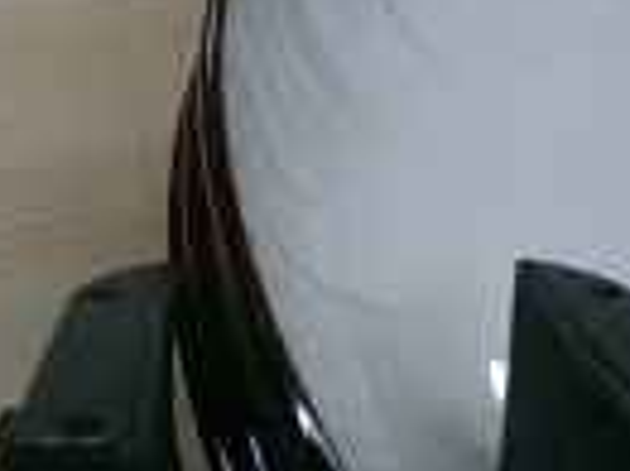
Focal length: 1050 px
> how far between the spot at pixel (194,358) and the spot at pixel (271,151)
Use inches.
1.5 in
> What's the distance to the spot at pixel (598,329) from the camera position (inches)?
3.4 in
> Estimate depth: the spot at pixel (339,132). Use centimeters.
14.0 cm
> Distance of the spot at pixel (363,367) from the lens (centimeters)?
11.8 cm
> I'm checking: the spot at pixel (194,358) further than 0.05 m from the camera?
yep
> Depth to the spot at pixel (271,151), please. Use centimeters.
12.2 cm
